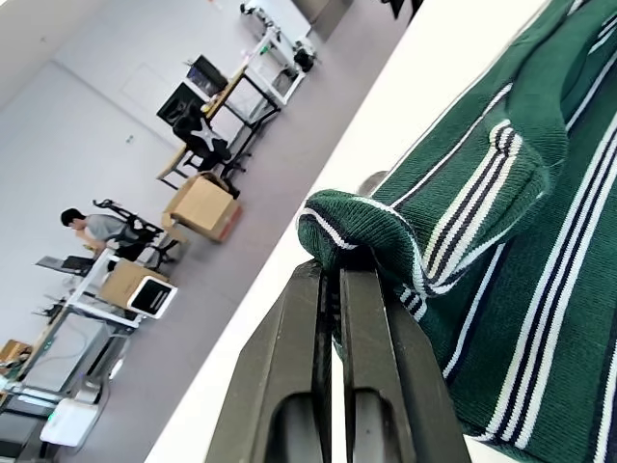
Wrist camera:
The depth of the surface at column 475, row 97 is 0.15 metres.
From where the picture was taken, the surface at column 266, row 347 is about 0.06 metres away.
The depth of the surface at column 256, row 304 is 0.39 metres.
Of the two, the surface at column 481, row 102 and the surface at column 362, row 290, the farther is the surface at column 481, row 102.
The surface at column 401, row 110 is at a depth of 0.39 metres.
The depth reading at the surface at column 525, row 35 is 0.17 metres.
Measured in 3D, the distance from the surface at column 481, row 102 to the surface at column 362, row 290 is 0.13 metres.
